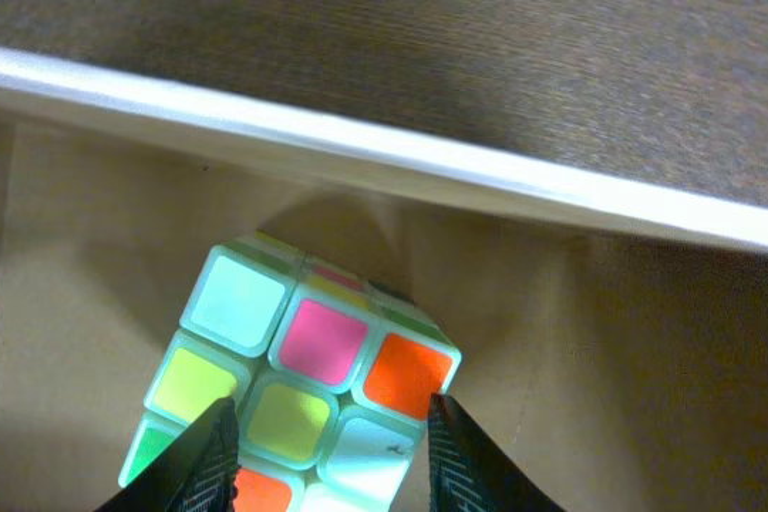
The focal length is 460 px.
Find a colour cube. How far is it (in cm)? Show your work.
Pixel: (302, 340)
Edges: (168, 348), (413, 455)
Apparent span = sqrt((413 - 168)**2 + (455 - 348)**2) = 267 px
True span ~ 6.5 cm
Depth = focal length * true span / apparent span = 460 * 6.5 / 267 = 11.2 cm
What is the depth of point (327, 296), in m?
0.110
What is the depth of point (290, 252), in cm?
14.2
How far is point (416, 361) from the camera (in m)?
0.111
